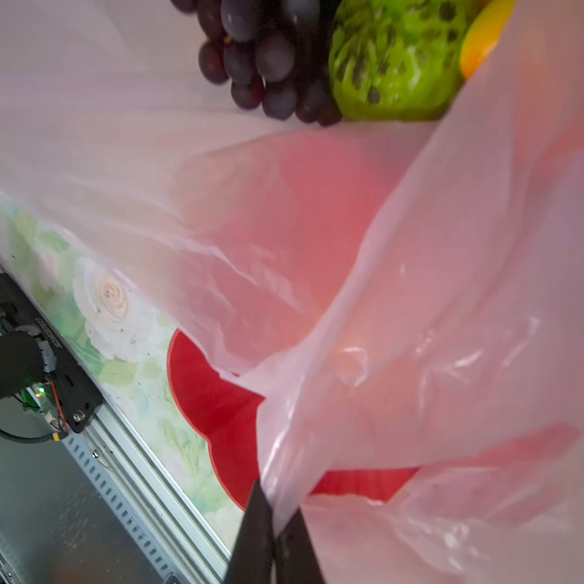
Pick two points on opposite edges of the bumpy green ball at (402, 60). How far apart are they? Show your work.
Actual span ≈ 5.4 cm
Opposite edges: (329, 60), (458, 60)
Apparent span = 458 - 329 = 129 px
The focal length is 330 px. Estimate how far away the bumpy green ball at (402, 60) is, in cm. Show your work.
Distance from the camera = focal length × actual span / apparent span = 330 × 5.4 / 129 = 13.8 cm
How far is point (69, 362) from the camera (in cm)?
37.6
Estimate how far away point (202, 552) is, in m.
0.358
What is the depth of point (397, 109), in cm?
14.5
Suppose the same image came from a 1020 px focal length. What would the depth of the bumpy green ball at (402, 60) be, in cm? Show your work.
Distance from the camera = focal length × actual span / apparent span = 1020 × 5.4 / 129 = 42.7 cm
